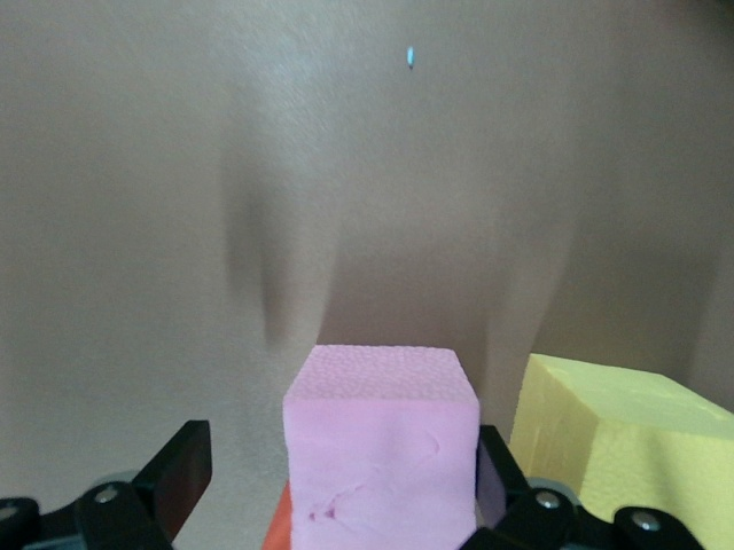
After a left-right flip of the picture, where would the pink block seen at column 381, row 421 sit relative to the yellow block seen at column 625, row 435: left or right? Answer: right
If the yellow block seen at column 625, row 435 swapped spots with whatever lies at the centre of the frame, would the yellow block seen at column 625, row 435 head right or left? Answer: left
